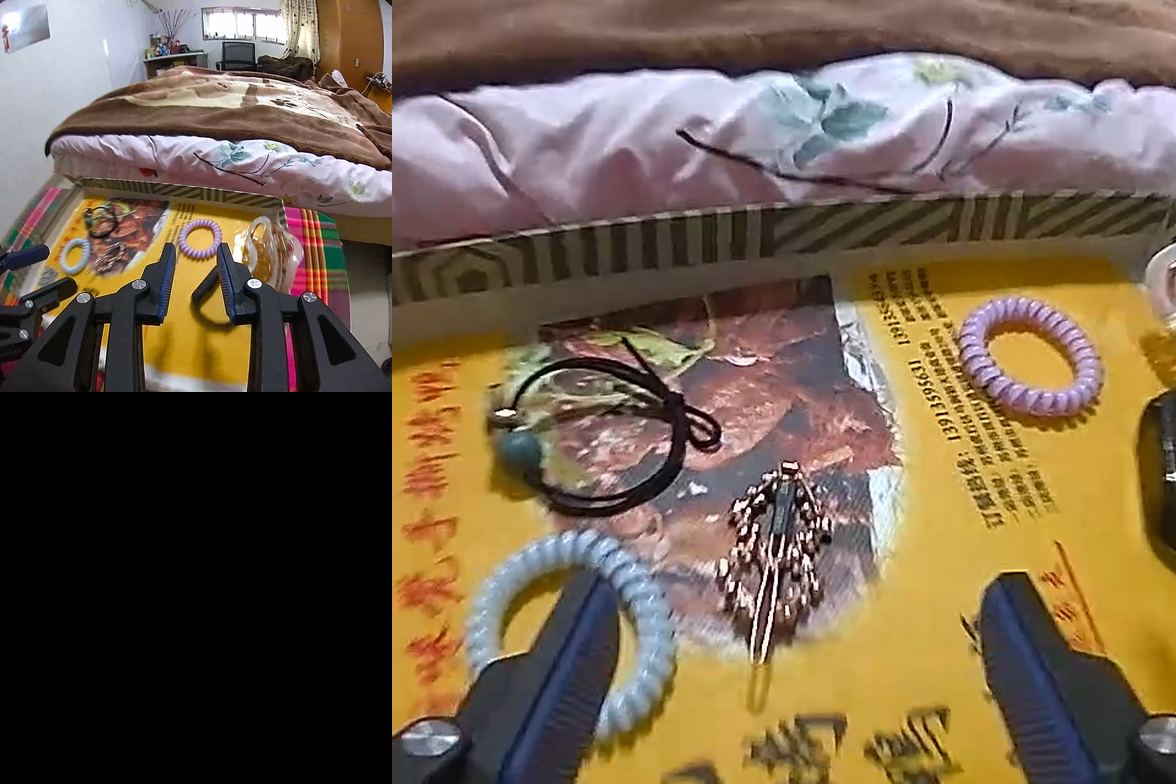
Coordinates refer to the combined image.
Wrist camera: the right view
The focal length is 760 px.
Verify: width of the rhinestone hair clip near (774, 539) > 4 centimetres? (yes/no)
No.
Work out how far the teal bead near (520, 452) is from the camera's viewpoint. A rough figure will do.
20 centimetres.
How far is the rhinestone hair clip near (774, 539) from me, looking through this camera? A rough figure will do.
20 centimetres.
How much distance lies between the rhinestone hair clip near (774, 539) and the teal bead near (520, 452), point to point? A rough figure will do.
7 centimetres.
